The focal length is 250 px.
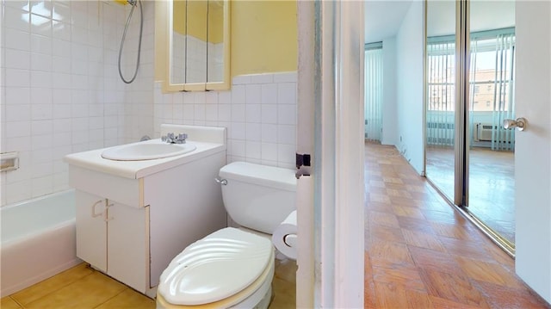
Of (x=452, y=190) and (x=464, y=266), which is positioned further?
(x=452, y=190)

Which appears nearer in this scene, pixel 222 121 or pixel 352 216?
pixel 352 216

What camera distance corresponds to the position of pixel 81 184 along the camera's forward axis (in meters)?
1.29

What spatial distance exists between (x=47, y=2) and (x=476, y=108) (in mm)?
3357

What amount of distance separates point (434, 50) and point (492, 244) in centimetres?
210

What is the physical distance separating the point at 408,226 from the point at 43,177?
2659 mm

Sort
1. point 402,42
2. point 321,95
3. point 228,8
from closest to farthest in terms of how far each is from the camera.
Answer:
point 321,95, point 228,8, point 402,42

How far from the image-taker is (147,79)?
210 centimetres

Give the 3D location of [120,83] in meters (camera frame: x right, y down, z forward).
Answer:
(-1.37, -0.62, 2.24)

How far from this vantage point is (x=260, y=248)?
1073mm

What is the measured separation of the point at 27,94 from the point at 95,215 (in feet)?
3.77

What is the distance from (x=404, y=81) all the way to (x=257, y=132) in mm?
3711

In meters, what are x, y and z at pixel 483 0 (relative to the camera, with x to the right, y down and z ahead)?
(1.71, -1.27, 2.09)

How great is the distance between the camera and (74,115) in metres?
2.00

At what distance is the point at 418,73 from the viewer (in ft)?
10.6

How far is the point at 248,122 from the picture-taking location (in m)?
1.56

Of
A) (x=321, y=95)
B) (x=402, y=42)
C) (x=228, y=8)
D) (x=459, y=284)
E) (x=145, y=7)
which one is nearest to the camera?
(x=321, y=95)

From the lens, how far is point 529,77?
1.10 metres

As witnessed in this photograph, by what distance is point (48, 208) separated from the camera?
181cm

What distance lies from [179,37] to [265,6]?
2.35 feet

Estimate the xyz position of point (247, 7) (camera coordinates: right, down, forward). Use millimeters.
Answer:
(-166, -871, 1505)

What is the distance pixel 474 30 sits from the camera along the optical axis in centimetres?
207

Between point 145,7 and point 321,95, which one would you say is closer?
point 321,95
